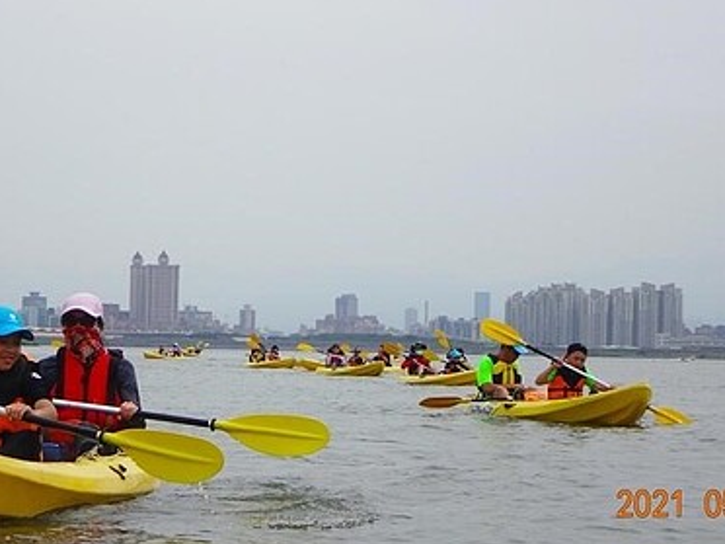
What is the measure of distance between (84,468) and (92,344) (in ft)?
3.00

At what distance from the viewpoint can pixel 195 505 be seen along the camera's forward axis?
10735mm

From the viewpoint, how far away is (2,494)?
8832mm

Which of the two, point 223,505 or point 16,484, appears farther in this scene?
point 223,505

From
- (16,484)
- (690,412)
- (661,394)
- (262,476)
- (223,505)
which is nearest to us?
(16,484)

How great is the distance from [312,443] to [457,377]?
23635 millimetres

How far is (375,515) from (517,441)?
6.93 meters

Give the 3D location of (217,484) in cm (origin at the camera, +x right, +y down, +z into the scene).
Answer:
(-130, 190, 1227)

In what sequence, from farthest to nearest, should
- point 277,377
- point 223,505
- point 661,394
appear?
point 277,377
point 661,394
point 223,505

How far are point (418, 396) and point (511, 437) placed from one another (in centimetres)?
1311

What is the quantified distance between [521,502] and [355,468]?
273 cm

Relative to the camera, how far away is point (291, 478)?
12.8 m

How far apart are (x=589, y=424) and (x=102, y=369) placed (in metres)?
10.5

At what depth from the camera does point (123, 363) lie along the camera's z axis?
10331 millimetres

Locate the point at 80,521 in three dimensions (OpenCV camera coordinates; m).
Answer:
(-1.94, 1.72, 9.43)

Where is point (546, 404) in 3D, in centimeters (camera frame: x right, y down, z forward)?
(252, 182, 1914)

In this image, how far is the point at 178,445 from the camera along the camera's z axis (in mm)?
9561

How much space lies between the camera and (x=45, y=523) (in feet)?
30.1

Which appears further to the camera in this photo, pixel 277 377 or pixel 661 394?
pixel 277 377

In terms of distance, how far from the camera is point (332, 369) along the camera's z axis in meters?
46.0

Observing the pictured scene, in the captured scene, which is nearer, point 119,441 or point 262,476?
point 119,441

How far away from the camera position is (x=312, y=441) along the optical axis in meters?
10.3

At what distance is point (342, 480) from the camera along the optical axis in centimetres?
1278
